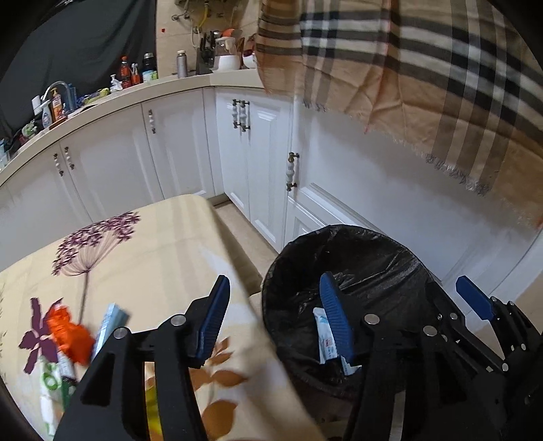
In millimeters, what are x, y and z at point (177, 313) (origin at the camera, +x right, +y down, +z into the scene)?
(-82, 72, 152)

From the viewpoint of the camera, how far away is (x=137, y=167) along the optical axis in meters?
0.81

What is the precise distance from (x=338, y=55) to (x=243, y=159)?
0.61 meters

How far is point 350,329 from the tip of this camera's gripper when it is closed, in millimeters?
66

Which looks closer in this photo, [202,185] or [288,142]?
[288,142]

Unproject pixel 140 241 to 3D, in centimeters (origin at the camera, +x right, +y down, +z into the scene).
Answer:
(-15.9, 1.6, 21.0)

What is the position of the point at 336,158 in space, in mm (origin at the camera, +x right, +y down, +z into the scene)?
(137, -153, 425)

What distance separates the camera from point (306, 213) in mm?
600

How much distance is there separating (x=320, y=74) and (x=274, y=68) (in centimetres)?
11.7

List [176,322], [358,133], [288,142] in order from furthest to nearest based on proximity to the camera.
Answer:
1. [288,142]
2. [358,133]
3. [176,322]

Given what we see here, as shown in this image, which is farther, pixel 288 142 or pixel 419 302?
pixel 288 142

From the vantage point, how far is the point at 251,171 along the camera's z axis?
0.79 m

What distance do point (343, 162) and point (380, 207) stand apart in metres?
0.12

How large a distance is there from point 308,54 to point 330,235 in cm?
34.4

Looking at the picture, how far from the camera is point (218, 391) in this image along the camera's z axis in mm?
108

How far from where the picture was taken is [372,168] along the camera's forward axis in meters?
0.36

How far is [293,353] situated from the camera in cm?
22.8

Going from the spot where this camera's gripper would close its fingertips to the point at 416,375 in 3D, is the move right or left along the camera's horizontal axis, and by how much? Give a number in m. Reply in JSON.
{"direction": "right", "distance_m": 0.050}

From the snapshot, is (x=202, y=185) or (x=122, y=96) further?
(x=202, y=185)

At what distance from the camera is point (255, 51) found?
305 mm

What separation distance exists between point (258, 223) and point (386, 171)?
2.182ft

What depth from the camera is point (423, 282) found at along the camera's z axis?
0.27 meters

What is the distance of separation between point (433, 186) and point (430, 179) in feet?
0.04

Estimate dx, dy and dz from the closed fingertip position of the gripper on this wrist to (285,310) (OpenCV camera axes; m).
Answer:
(0.017, 0.092, 0.173)

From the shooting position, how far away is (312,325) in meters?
0.31

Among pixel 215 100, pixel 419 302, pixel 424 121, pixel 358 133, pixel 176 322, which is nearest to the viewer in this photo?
pixel 176 322

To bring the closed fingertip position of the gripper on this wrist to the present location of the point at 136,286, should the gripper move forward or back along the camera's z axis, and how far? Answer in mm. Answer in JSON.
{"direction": "forward", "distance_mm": 37}
